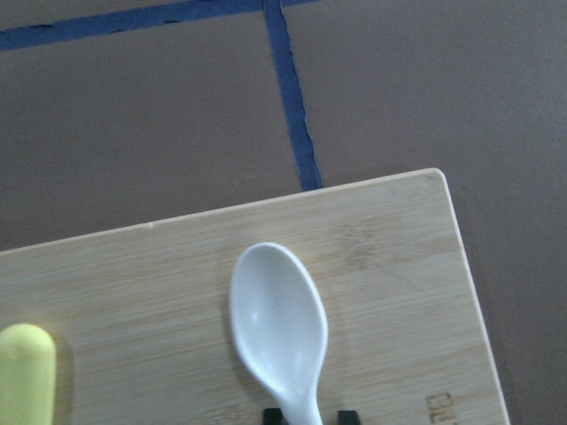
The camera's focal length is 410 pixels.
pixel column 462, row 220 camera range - 18.5 centimetres
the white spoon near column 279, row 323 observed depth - 15.5 centimetres
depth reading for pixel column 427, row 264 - 17.1 centimetres
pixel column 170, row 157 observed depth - 18.1 centimetres
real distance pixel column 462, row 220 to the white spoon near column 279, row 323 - 9.6 centimetres
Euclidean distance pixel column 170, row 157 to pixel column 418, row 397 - 14.3 centimetres
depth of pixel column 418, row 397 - 16.4 centimetres
